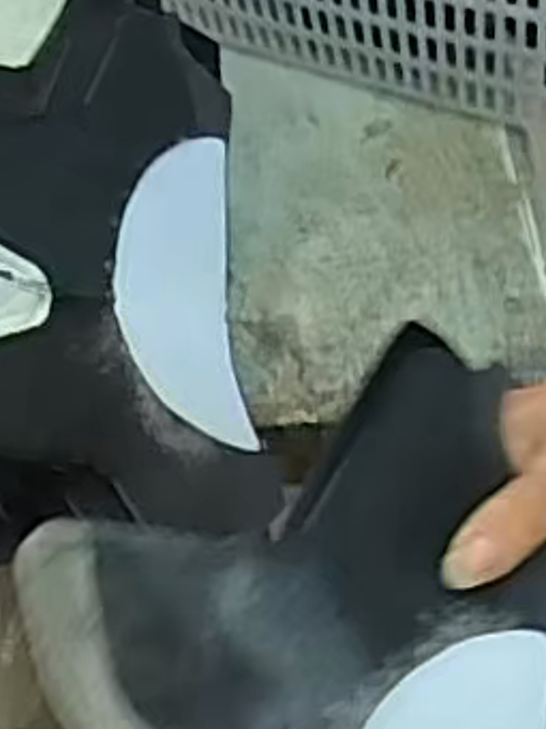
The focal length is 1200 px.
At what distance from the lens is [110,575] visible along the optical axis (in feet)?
1.521

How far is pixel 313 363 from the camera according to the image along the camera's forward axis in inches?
28.83

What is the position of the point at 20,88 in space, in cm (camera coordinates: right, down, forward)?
(-16.6, -18.0, 77.6)

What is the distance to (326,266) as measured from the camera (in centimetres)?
77.0

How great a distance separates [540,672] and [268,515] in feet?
0.774

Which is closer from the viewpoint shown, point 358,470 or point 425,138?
point 358,470

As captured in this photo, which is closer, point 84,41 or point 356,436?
point 356,436

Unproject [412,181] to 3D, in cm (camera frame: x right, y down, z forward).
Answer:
(9.4, -12.3, 80.5)

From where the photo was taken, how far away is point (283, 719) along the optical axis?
1.475 ft

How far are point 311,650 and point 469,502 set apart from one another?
7.6 cm

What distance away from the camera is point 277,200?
2.643ft

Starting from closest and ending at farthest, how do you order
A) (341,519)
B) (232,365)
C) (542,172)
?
(341,519), (232,365), (542,172)

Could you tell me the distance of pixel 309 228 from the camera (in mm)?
789

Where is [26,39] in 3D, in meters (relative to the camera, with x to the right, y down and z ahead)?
(-0.201, -0.263, 0.956)

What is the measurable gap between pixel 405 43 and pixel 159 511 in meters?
0.361

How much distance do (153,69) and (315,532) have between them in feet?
1.338

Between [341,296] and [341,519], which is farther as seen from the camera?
[341,296]

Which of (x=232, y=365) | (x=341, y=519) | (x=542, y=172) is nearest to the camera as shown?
(x=341, y=519)

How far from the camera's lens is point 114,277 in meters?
0.718

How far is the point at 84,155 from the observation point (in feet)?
2.416

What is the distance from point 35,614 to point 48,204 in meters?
0.306

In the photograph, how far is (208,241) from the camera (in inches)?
29.31

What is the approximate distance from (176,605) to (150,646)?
20 millimetres
